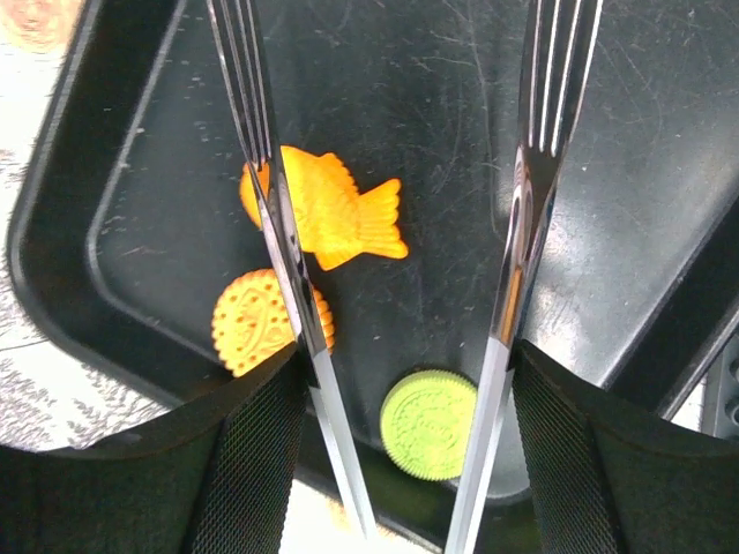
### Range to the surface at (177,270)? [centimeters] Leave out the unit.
21

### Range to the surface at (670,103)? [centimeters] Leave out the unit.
16

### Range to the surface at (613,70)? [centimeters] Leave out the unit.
17

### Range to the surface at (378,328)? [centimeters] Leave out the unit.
20

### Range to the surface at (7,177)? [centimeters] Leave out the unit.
22

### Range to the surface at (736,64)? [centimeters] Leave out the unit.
16

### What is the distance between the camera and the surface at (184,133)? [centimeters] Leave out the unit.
20

